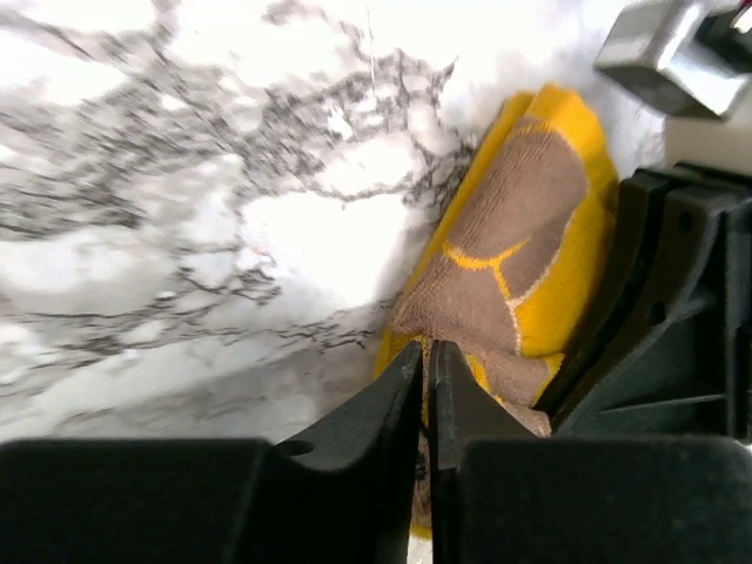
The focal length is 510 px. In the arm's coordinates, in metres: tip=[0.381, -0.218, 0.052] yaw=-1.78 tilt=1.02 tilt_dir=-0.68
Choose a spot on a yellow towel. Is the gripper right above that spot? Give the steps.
Yellow towel: at (536, 236)
Spot straight below the gripper: (371, 341)
Error right in the picture ≈ 0.060 m
Error up in the picture ≈ 0.037 m
Picture right, in the arm's axes = (cos(yaw), sin(yaw)) = (cos(-1.78), sin(-1.78)) = (-0.208, -0.978)
Picture up, in the arm's axes = (-sin(yaw), cos(yaw)) = (0.978, -0.208)
Move = error right · picture right + error up · picture up = 0.060 · (-0.208, -0.978) + 0.037 · (0.978, -0.208) = (0.024, -0.066) m
Goal = tip + move = (0.381, -0.218) + (0.024, -0.066) = (0.405, -0.284) m
Distance to move = √(0.024² + (-0.066)²) = 0.070 m
Lined up (within 0.02 m)? 0.070 ≥ 0.02, so no
